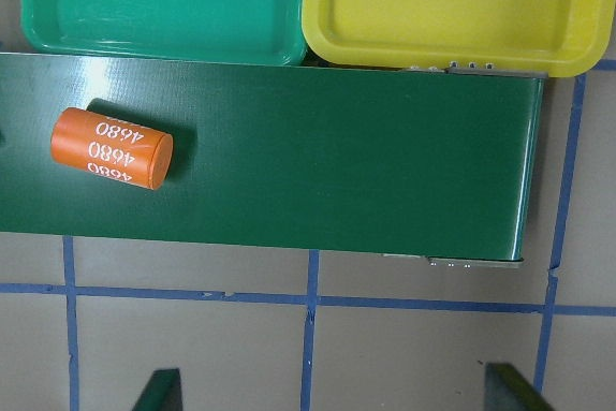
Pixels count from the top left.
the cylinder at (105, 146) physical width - 46 mm
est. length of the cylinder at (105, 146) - 91 mm
